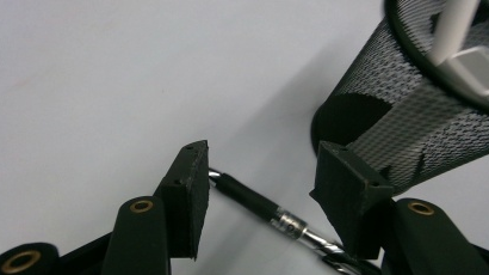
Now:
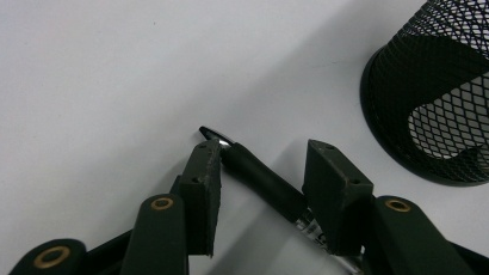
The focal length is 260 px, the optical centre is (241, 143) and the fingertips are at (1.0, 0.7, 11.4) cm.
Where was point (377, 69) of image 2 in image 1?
[320, 119]
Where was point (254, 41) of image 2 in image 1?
[234, 101]
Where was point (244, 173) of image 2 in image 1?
[230, 192]
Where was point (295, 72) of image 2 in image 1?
[263, 122]
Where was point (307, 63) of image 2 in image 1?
[272, 116]
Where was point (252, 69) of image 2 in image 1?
[232, 121]
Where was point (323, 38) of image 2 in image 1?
[283, 97]
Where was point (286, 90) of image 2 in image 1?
[258, 135]
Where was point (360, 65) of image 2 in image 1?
[310, 115]
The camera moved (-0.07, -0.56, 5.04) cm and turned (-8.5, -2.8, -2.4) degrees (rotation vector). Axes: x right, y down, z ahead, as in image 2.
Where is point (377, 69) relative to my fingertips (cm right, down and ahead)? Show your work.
Same point in image 1: (320, 119)
Lens distortion: small
Without the rotation = (320, 119) rotated by (8.5, 2.8, 2.4) degrees = (338, 82)
Parallax in x = 338 - 377 = -39 px
Pixels from centre = 338 - 241 = 97 px
Depth = (focal length * move right - pixels from centre * move ahead) / parallax = (260 * (-0.07) - 97 * 5.04) / (-39) = (-18.2 - 488.88) / (-39) = -507.08 / (-39) = 13.0 cm
Right of the camera = (x - centre x) * depth / focal length = (377 - 241) * 13.0 / 260 = 6.8 cm
Down from the camera = (y - centre y) * depth / focal length = (69 - 143) * 13.0 / 260 = -3.7 cm
From the fingertips = (right, down, depth) - fingertips = (6.8, -3.7, 13.0) - (1.0, 0.7, 11.4) = (5.8, -4.4, 1.6) cm
Between the fingers? no
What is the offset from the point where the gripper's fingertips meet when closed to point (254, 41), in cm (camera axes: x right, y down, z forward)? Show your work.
Same point in image 1: (234, 101)
Lens distortion: small
Without the rotation = (234, 101) rotated by (8.5, 2.8, 2.4) degrees = (249, 60)
Parallax in y = 60 - 41 = 19 px
Pixels from centre = 60 - 143 = -83 px
Depth = (focal length * move down - pixels from centre * move ahead) / parallax = (260 * (-0.56) - (-83) * 5.04) / 19 = (-145.6 - (-418.32)) / 19 = 272.72 / 19 = 14.4 cm
Right of the camera = (x - centre x) * depth / focal length = (254 - 241) * 14.4 / 260 = 0.7 cm
Down from the camera = (y - centre y) * depth / focal length = (41 - 143) * 14.4 / 260 = -5.6 cm
From the fingertips = (right, down, depth) - fingertips = (0.7, -5.6, 14.4) - (1.0, 0.7, 11.4) = (-0.3, -6.3, 3.0) cm
Between the fingers? no
